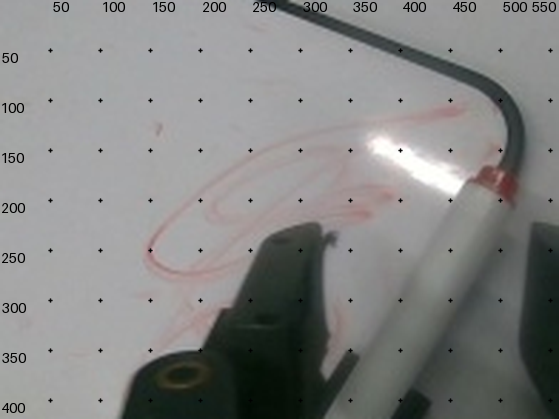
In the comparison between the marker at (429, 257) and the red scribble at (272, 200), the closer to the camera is the marker.
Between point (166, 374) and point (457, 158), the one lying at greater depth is point (457, 158).
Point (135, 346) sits 142 mm from the camera.
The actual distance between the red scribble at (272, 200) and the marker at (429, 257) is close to 42 mm.
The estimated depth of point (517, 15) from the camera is 146 mm.
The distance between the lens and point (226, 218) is 148 mm.
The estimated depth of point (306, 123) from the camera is 152 mm.
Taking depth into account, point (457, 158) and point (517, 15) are 42 mm apart.
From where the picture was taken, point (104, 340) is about 145 mm away.
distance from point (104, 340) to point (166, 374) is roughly 80 mm
